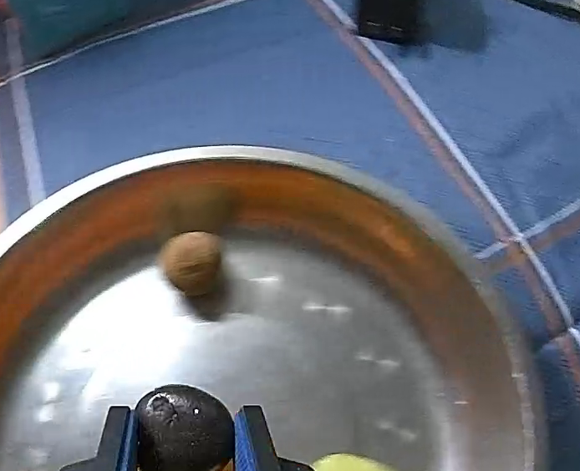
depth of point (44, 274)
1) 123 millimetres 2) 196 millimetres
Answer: 2
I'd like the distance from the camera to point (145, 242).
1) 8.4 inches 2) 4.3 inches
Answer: 1
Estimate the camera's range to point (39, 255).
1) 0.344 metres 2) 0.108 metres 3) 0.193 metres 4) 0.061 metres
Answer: 3
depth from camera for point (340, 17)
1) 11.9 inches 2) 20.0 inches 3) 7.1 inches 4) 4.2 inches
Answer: 1
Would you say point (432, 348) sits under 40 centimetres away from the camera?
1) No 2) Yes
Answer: 2
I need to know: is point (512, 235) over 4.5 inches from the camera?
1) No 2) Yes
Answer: 2
